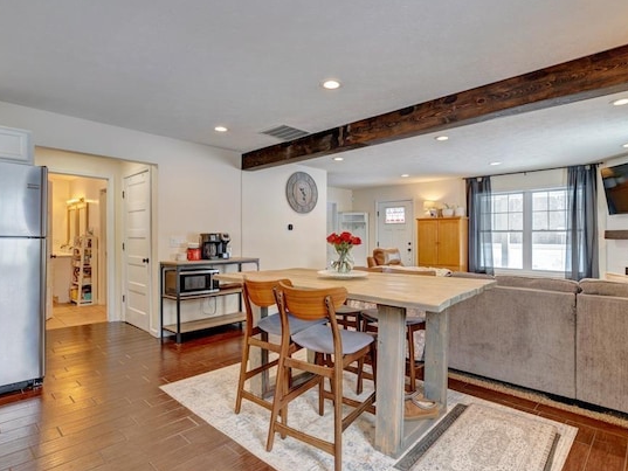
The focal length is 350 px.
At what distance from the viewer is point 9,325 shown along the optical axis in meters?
2.87

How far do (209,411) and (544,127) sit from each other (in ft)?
14.5

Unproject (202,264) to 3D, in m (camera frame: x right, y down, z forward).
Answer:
(-1.37, 0.37, 4.44)

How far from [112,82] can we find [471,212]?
6527mm

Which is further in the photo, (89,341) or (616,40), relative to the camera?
(89,341)

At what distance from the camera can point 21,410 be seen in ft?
8.51

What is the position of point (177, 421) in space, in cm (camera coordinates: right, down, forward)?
(-92, 125, 239)

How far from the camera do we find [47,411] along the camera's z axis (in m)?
2.56

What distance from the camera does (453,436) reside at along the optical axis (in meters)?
2.12

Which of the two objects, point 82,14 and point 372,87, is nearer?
point 82,14

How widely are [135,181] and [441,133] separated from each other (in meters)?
4.04

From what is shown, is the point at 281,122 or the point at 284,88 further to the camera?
the point at 281,122

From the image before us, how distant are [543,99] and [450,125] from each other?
2.49 feet

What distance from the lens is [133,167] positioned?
16.0ft

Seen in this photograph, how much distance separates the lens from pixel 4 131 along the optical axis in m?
3.00

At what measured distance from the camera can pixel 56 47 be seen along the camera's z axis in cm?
237

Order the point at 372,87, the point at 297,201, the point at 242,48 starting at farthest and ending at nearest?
the point at 297,201, the point at 372,87, the point at 242,48

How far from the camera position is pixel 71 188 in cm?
752

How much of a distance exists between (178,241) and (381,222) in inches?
213

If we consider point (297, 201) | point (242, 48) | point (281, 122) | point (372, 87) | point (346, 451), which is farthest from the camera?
point (297, 201)

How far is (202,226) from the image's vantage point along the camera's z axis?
15.9 feet

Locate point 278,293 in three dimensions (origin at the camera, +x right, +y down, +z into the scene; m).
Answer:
(-0.20, 0.33, 2.01)

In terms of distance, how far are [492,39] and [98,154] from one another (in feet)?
12.9
